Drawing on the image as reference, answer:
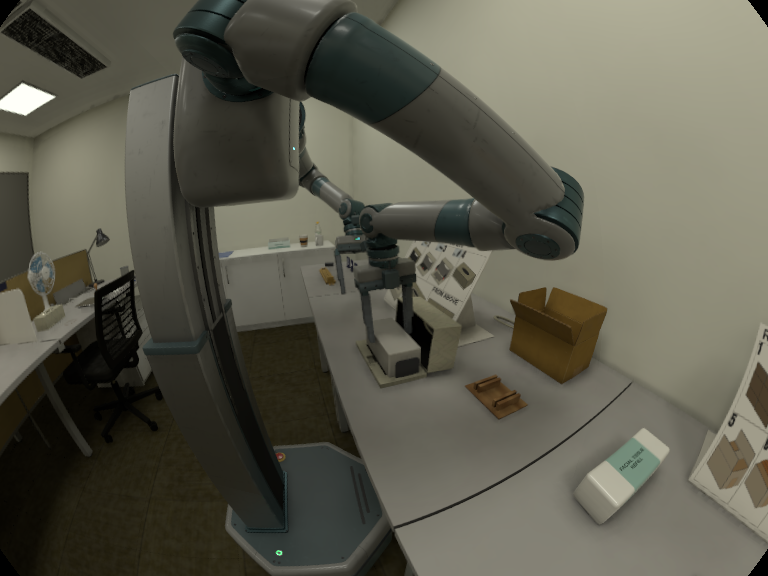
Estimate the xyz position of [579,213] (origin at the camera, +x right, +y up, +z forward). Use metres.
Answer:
(0.229, 0.087, 0.264)

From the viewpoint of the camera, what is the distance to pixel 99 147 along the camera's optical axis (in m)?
1.64

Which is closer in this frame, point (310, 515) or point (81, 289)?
point (310, 515)

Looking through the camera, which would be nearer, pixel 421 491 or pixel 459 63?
pixel 421 491

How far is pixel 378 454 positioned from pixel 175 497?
4.045ft

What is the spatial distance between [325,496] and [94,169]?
3.74 meters

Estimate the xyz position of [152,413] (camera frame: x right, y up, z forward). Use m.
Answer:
(-1.504, -0.815, 1.247)

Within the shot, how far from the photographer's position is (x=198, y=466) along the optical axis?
3.216 feet

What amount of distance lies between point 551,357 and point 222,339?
2.382 feet

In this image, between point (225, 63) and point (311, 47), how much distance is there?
0.309 feet

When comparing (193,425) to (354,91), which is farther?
(193,425)

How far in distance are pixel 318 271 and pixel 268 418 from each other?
0.91m

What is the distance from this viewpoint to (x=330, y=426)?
1378 millimetres

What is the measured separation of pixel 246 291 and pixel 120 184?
1.99m

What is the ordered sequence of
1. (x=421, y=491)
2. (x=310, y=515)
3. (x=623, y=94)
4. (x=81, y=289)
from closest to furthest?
(x=421, y=491) < (x=623, y=94) < (x=310, y=515) < (x=81, y=289)

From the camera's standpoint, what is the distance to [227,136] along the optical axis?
11.22 inches

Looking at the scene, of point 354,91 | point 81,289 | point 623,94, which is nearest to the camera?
point 354,91

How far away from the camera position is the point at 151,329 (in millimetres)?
366

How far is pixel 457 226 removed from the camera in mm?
399

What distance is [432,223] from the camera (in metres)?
0.43

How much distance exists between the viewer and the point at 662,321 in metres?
0.41

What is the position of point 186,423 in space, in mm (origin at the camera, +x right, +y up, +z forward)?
(-395, -271, 415)

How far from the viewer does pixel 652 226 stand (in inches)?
16.52
